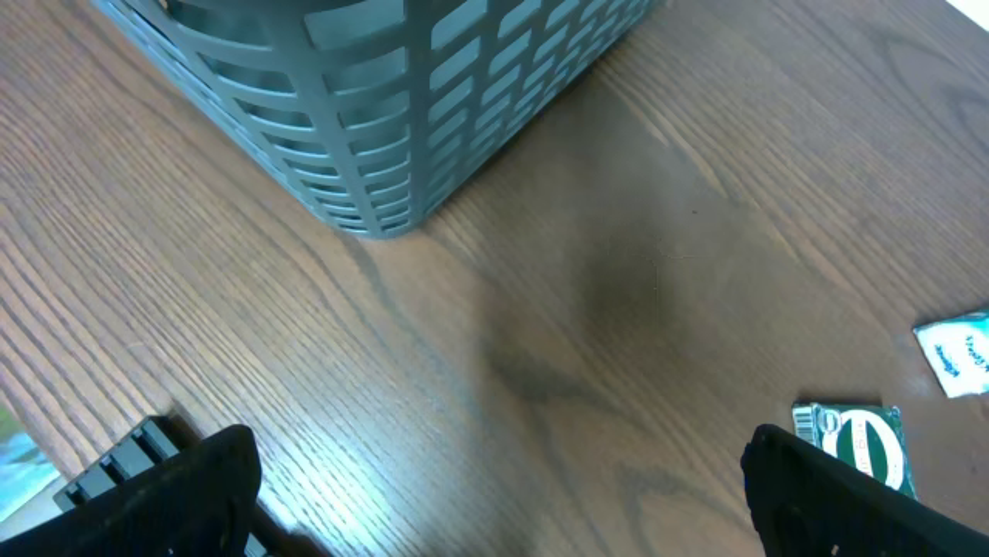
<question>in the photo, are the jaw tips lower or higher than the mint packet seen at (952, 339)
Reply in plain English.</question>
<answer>The jaw tips are lower in the photo.</answer>
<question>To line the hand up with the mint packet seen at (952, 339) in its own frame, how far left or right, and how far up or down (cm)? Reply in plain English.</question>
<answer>The alignment correction needed for the mint packet seen at (952, 339) in the tool frame is 32.7 centimetres to the right and 12.4 centimetres down.</answer>
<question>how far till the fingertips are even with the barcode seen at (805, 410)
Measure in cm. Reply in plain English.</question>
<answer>19.4 centimetres ahead.</answer>
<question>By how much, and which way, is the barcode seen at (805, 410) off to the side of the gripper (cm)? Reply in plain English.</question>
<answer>For the barcode seen at (805, 410): 20.9 centimetres to the right.</answer>
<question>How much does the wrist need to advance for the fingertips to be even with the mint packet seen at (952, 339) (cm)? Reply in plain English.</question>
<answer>Roughly 23.2 centimetres.</answer>
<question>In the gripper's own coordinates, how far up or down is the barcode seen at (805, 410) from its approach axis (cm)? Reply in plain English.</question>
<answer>The gripper's vertical error to the barcode seen at (805, 410), expressed in its own frame, is 15.6 centimetres down.</answer>
